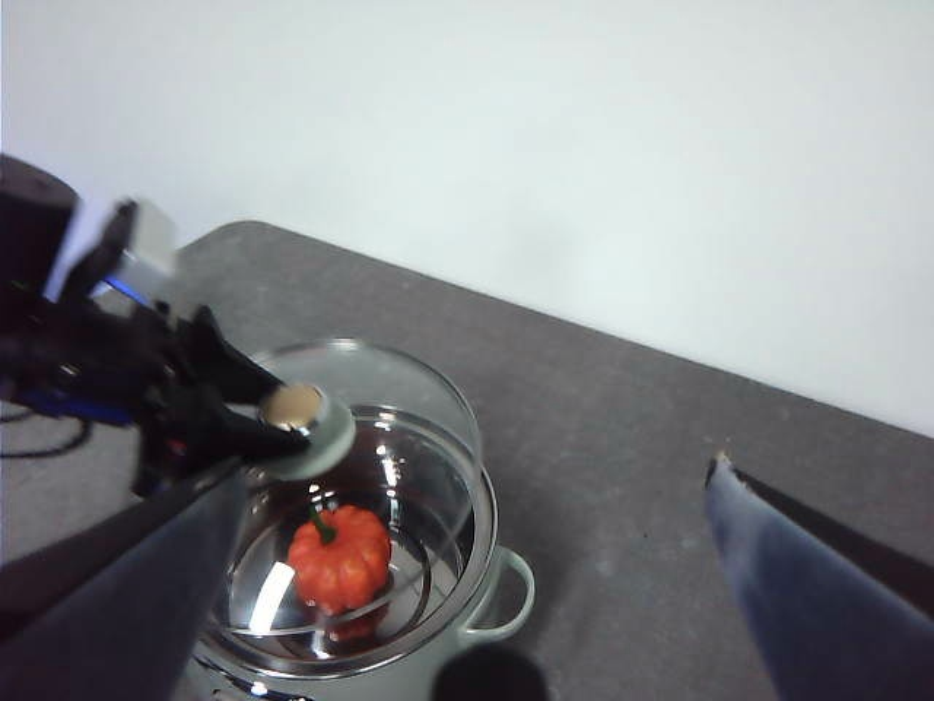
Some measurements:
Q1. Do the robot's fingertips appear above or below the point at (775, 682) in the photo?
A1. In the photo, the robot's fingertips are above the point at (775, 682).

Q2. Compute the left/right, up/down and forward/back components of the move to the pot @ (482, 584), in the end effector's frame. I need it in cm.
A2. Go 0.3cm right, 24.6cm down and 25.1cm forward.

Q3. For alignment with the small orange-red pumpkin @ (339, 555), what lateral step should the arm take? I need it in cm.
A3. About 10.4cm left, I think.

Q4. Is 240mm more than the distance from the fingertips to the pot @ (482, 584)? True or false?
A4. False.

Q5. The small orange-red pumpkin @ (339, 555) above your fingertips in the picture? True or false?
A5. False.

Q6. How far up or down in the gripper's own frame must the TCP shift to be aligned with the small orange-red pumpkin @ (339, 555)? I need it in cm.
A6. Shift 25.3cm down.

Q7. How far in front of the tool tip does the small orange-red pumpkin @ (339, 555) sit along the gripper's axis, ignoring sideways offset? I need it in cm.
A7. 29.1cm.

